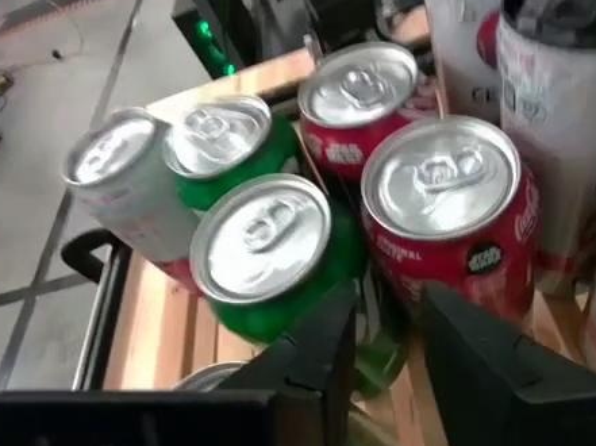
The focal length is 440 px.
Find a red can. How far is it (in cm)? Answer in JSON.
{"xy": [449, 189], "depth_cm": 14.2}
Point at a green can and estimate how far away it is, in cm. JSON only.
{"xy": [230, 145], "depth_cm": 19.6}
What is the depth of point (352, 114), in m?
0.176
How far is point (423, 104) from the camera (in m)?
0.176
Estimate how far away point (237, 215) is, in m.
0.167
